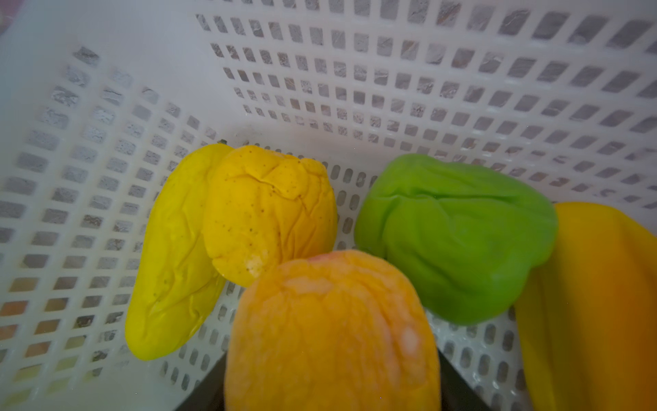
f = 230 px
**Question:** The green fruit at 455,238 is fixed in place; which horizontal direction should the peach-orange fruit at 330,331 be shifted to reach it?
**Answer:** right

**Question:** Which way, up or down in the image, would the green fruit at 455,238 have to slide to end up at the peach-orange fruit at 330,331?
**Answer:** down

